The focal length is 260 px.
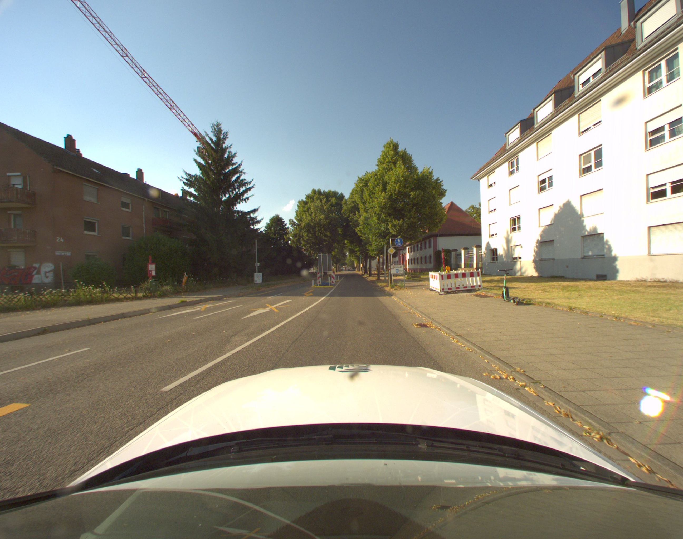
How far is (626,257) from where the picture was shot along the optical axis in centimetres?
1441

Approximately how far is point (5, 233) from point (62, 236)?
2640 millimetres

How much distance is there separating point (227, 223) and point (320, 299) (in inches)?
813

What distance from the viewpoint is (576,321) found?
20.8 feet

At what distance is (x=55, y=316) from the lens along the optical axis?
8694 millimetres

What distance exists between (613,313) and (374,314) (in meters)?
6.27

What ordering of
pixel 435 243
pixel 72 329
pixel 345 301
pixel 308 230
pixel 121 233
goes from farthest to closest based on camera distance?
pixel 435 243
pixel 308 230
pixel 121 233
pixel 345 301
pixel 72 329

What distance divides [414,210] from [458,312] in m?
11.3

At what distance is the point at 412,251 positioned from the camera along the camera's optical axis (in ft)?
209

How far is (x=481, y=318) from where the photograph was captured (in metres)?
7.14

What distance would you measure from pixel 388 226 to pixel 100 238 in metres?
24.7

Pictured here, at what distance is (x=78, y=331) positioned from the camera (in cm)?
688

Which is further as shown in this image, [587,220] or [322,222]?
[322,222]

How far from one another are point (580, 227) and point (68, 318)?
87.1ft

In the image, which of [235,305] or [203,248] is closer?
[235,305]

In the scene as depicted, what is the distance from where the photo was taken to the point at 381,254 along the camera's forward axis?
29155 millimetres

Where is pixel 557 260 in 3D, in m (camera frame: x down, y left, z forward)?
(-0.59, -15.87, 19.16)

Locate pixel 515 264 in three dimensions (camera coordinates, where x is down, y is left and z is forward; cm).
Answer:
(-33, -1598, 2416)

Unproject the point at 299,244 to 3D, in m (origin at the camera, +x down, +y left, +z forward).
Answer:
(-3.84, 7.83, 43.15)

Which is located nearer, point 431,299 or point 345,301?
point 431,299

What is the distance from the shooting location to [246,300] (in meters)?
12.9

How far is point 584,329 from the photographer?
18.1 ft

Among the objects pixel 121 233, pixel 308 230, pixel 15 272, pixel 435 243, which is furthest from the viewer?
pixel 435 243
